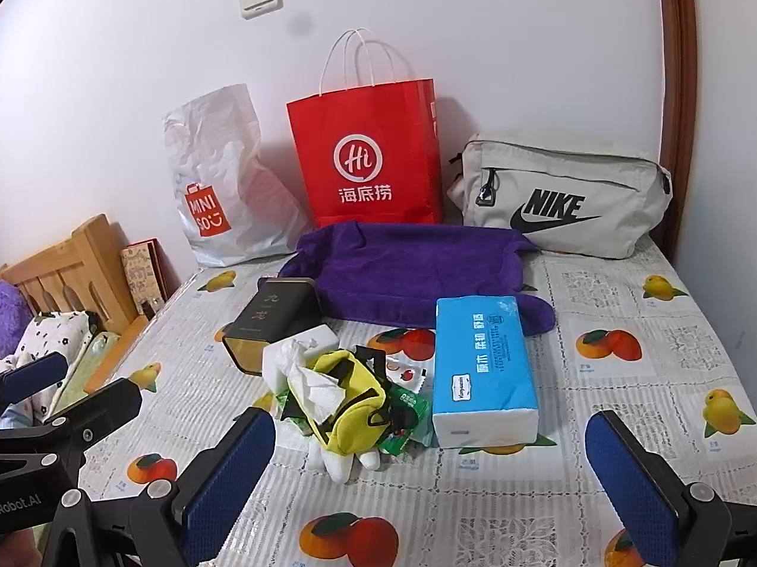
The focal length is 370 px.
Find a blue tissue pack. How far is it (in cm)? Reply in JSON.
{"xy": [483, 391], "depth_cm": 29.4}
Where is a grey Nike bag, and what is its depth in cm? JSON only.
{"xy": [573, 193], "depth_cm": 51.9}
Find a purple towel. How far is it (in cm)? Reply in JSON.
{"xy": [375, 274], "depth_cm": 55.3}
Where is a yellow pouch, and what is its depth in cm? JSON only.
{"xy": [358, 426], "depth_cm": 28.5}
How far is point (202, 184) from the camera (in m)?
0.504
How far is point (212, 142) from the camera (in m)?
0.474
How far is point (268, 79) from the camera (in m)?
0.578
